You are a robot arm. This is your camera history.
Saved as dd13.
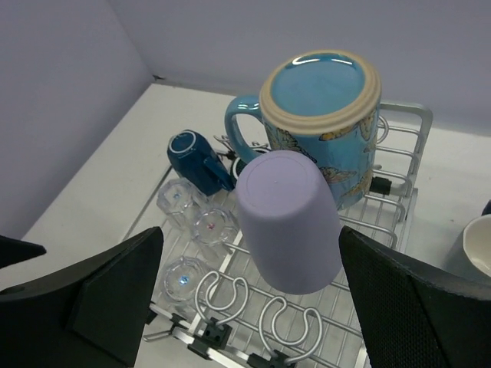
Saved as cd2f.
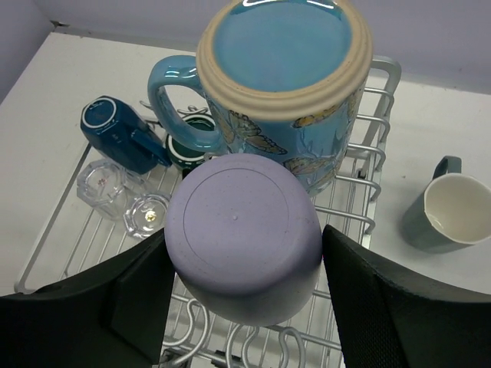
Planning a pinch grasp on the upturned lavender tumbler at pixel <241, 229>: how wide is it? 2.5 in
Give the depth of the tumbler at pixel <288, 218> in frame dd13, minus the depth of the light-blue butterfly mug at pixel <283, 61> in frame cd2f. 1.5 in
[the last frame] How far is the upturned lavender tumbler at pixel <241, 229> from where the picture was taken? 4.5 in
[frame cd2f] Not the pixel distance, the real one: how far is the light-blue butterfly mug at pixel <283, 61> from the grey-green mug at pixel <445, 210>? 14.3 in
